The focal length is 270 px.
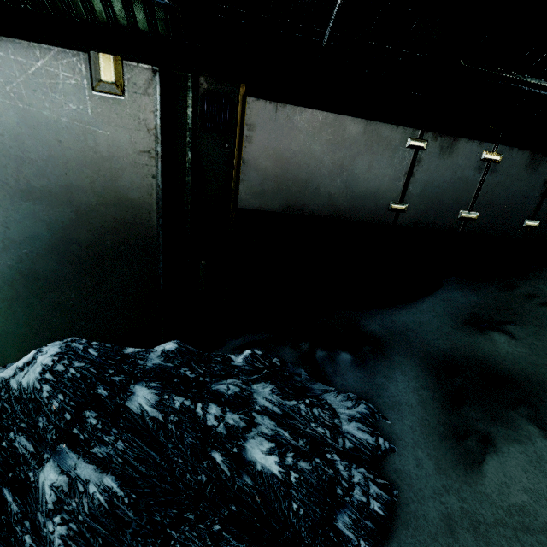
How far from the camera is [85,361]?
1.02m

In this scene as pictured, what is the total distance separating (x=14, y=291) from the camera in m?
1.63

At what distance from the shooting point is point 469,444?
4.06 feet

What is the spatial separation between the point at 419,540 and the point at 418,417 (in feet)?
1.60

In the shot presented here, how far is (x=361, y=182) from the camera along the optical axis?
1673 millimetres

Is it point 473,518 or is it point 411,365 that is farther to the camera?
point 411,365

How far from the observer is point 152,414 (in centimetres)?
101

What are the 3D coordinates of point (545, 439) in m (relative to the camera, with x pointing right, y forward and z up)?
(1.18, 1.19, -0.72)

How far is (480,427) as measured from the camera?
50.2 inches

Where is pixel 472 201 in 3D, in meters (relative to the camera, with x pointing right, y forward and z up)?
(1.33, 1.83, 0.48)

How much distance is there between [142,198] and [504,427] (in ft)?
7.01

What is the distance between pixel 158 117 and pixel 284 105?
652 mm

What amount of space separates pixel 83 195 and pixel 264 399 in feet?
4.69

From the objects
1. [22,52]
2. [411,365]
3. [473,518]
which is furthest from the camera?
[411,365]

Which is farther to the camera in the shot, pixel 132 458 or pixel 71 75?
pixel 71 75

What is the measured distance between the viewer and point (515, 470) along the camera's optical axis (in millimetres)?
1129

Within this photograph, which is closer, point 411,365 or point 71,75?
point 71,75

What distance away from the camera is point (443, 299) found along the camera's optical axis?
2.13 metres

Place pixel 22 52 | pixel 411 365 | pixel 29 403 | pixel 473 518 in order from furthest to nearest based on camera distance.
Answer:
1. pixel 411 365
2. pixel 22 52
3. pixel 473 518
4. pixel 29 403

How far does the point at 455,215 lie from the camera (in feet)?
6.08

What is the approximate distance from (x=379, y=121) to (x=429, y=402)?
156 cm

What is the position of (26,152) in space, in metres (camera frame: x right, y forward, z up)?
(-1.24, 1.37, 0.61)

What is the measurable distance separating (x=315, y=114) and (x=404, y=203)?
2.61ft
